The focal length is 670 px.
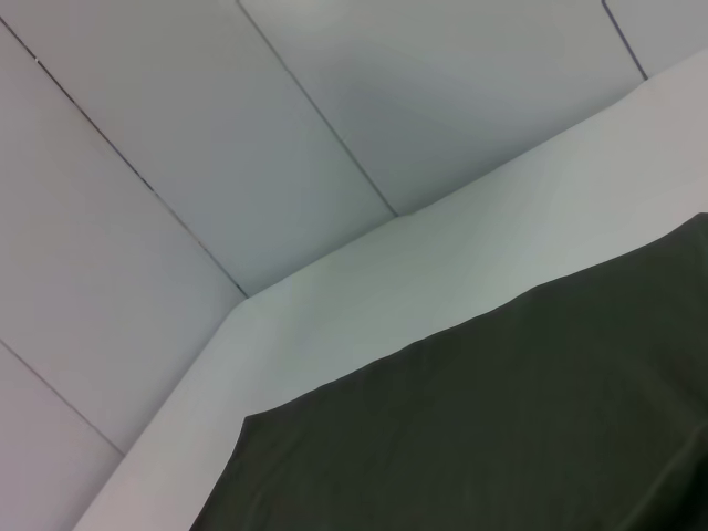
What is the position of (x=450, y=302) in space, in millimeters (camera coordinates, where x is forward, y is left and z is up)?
(693, -94, -35)

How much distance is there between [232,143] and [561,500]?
821mm

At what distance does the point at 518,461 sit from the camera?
443 mm

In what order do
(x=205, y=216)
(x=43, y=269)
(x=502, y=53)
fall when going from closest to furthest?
(x=502, y=53) < (x=43, y=269) < (x=205, y=216)

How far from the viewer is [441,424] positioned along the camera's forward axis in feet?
1.746

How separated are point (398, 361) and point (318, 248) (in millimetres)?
506

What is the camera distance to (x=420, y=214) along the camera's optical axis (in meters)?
0.995

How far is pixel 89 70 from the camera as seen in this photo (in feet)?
3.550

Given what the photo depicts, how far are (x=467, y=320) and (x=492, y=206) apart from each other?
0.786ft

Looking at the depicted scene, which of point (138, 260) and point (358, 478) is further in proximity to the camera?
point (138, 260)

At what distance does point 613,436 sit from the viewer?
40.6 cm

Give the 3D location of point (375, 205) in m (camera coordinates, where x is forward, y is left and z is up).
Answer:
(1.048, -0.024, 0.100)

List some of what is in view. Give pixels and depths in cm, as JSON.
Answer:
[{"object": "shirt", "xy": [498, 433], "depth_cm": 47.9}, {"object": "wall panels", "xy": [167, 133], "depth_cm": 110.6}]

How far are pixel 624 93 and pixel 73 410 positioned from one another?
86.7 cm

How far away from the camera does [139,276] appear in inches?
44.75

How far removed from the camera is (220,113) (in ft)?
3.430

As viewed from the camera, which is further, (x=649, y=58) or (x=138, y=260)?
(x=138, y=260)

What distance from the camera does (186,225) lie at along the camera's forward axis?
1221 millimetres
